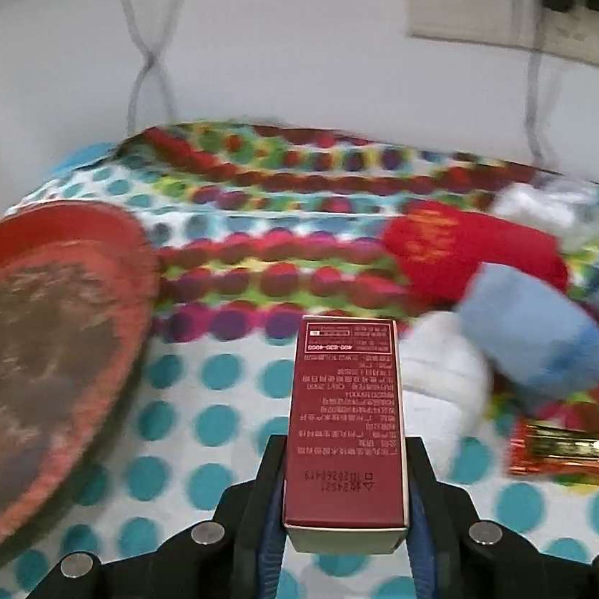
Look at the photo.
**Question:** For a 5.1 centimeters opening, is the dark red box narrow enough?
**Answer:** yep

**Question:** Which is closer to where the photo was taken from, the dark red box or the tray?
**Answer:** That would be the dark red box.

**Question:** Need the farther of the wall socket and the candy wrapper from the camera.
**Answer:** Farther: the wall socket

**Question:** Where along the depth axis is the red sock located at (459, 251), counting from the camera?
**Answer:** About 22.6 centimeters from the camera.

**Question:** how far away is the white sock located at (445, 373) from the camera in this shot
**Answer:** Approximately 18.6 centimeters.

